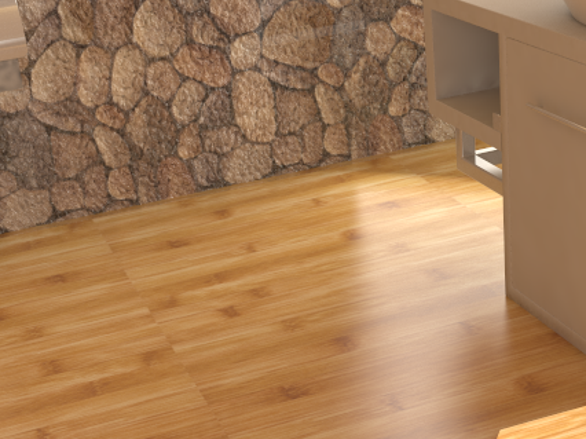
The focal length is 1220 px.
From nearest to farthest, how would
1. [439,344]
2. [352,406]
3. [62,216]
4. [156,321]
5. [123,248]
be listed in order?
[352,406] < [439,344] < [156,321] < [123,248] < [62,216]

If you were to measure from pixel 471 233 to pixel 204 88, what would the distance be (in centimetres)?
81

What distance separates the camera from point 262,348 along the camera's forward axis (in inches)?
92.9

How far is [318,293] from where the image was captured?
2.58 m

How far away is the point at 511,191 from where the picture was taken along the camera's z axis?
2364mm

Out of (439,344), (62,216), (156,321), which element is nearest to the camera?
(439,344)

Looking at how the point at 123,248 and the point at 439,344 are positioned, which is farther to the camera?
the point at 123,248

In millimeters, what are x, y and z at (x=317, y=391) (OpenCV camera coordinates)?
(43, 309, 2179)

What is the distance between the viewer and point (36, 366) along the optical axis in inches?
93.9

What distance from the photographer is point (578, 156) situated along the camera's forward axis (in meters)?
2.10

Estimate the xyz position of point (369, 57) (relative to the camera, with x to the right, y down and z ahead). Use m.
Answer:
(0.20, -0.43, 3.28)

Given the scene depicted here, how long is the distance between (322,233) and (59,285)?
2.05 ft

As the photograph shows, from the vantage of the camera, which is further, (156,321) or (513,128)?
(156,321)

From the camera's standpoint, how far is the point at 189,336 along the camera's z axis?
8.02 feet

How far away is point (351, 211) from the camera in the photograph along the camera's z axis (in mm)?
3018

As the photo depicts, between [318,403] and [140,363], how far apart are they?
40 cm

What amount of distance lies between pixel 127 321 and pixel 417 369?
66 centimetres

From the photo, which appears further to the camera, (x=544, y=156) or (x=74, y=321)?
(x=74, y=321)

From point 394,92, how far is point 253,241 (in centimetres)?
69

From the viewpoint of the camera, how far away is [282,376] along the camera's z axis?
2.25 m

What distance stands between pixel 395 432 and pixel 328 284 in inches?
25.4

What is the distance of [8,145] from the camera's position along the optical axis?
9.92 feet

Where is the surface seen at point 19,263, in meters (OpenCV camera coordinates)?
(-0.65, 0.11, 2.91)
